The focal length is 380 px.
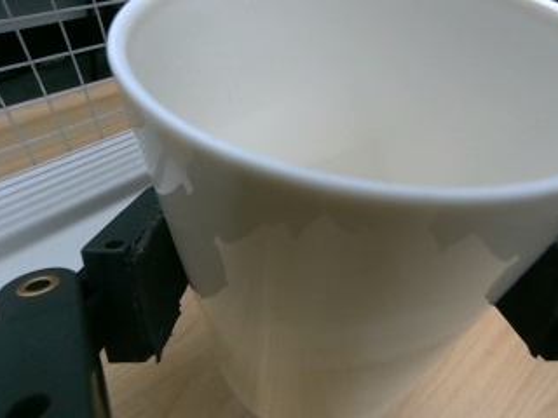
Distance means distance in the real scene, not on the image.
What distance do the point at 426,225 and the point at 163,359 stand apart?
0.19 metres

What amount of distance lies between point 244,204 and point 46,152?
339 millimetres

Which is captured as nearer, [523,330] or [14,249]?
[523,330]

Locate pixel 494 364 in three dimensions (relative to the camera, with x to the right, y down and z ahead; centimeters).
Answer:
(11.7, 8.5, 19.7)

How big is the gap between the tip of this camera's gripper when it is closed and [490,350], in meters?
0.16

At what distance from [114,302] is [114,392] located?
0.468 feet

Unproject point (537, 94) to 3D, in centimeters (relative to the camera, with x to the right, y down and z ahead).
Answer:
(5.8, -2.5, 8.0)

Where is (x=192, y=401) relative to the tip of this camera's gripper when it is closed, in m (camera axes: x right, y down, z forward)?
(-0.059, 0.091, 0.075)

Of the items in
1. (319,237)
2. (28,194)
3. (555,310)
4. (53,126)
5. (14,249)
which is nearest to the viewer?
(319,237)

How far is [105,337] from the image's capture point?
7.9 centimetres

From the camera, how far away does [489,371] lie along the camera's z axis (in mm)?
195

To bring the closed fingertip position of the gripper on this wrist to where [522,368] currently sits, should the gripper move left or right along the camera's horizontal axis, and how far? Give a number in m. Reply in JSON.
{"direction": "right", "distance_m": 0.114}

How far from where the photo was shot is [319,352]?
6.8 cm

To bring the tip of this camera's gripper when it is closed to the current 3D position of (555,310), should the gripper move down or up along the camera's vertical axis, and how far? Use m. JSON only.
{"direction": "down", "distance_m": 0.019}

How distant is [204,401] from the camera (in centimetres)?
18.6

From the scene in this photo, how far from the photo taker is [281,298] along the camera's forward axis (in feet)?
0.19

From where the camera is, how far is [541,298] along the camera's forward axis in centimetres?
7.6

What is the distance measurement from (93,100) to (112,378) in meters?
0.29

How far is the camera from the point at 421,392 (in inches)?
7.35

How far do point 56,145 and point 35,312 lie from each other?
0.31 metres

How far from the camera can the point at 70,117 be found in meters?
0.36

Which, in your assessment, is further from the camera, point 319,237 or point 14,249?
point 14,249

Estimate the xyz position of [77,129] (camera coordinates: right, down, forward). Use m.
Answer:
(-0.178, -0.070, 0.348)

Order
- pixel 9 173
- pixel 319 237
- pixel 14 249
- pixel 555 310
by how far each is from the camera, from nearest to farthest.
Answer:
pixel 319 237
pixel 555 310
pixel 14 249
pixel 9 173

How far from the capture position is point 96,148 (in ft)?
0.99

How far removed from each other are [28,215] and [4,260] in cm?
3.5
